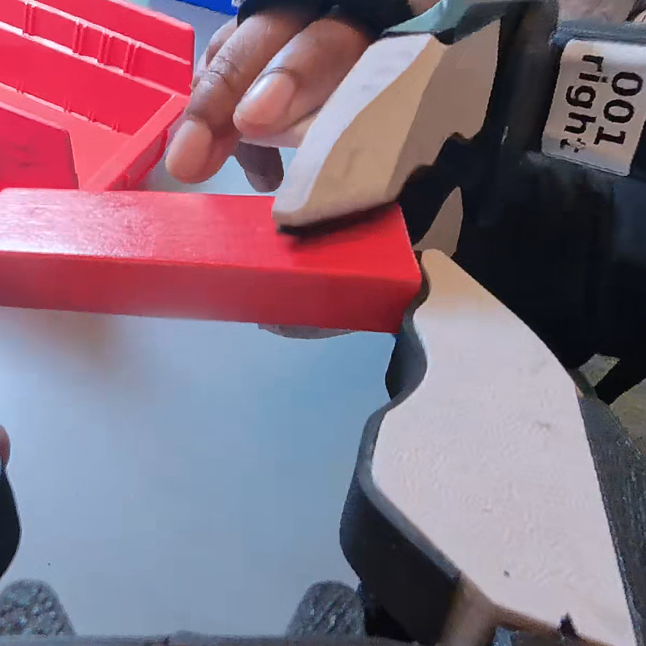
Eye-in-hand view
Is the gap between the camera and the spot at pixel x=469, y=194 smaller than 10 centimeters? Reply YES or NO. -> NO
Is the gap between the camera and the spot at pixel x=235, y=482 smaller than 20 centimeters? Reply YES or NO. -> NO
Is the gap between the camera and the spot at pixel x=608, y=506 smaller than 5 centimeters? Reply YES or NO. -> NO
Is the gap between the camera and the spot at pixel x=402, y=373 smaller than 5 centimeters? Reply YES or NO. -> NO
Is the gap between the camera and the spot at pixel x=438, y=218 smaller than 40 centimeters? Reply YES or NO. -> YES
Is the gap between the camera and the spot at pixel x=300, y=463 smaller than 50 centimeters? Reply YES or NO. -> YES
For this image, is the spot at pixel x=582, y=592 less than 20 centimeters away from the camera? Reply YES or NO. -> YES
